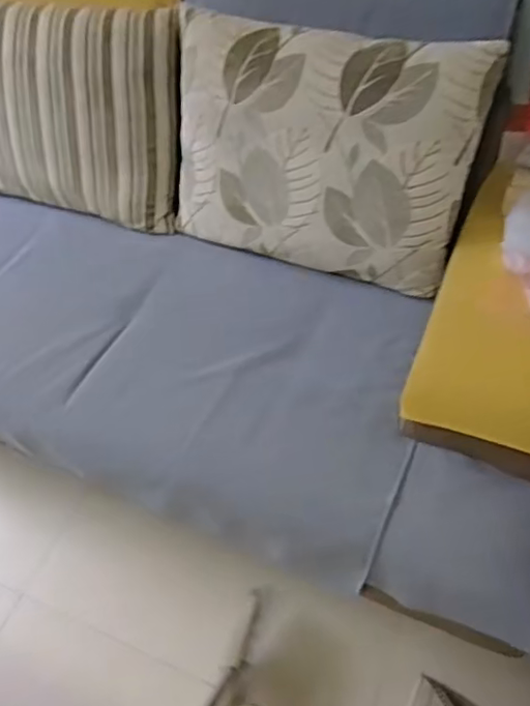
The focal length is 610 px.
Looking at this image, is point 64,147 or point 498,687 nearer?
point 498,687

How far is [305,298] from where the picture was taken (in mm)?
1303

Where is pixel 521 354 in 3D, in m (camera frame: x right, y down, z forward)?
(0.452, 0.003, 1.069)

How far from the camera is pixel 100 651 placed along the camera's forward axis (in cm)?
130.6

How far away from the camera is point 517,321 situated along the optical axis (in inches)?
43.00

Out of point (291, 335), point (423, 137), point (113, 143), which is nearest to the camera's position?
point (423, 137)

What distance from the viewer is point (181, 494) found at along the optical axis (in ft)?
3.83

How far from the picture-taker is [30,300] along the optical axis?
145.2cm

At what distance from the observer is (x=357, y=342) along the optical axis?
1.22m

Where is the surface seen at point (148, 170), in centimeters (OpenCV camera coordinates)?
(-27.6, -43.3, 143.5)

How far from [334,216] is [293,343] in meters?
0.27

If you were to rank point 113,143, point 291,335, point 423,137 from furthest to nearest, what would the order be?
point 113,143
point 291,335
point 423,137

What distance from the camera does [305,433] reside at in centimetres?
113.3

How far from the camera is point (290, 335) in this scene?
1.25 m

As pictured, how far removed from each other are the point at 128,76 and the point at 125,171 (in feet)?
0.69

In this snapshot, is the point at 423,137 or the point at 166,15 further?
the point at 166,15

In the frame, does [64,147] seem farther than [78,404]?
Yes

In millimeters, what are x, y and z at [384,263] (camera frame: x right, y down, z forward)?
(247, -185, 1252)

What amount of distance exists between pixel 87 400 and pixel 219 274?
401 mm

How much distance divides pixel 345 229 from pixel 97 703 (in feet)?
3.57

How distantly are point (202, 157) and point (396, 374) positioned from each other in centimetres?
65.0

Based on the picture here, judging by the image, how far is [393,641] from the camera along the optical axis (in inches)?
50.23

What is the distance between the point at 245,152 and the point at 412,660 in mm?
1113
